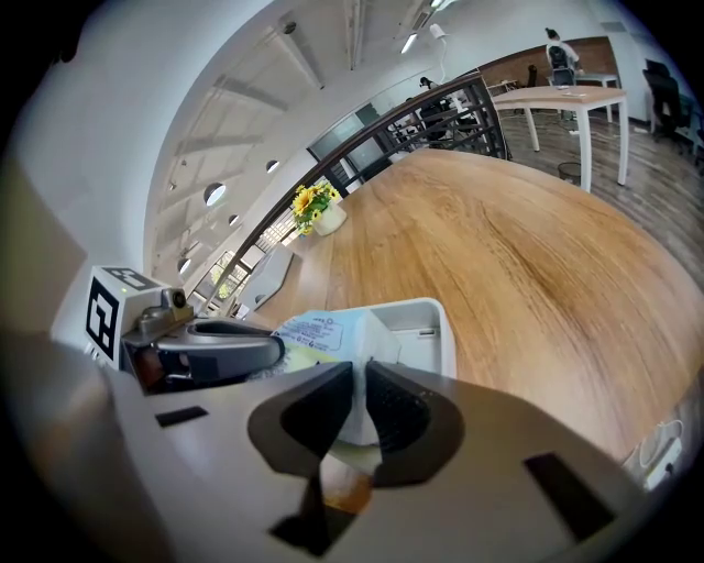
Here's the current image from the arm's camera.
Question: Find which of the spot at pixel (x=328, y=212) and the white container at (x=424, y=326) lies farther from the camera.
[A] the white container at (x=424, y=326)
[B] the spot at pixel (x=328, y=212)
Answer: B

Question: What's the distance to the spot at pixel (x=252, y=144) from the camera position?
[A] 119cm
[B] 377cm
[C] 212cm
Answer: B

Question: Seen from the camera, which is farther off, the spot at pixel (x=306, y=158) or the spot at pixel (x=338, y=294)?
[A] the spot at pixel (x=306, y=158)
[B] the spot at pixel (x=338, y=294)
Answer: A

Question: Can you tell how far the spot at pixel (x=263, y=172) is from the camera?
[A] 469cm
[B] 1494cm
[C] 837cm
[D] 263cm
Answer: A

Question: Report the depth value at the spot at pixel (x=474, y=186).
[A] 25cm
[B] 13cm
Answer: A

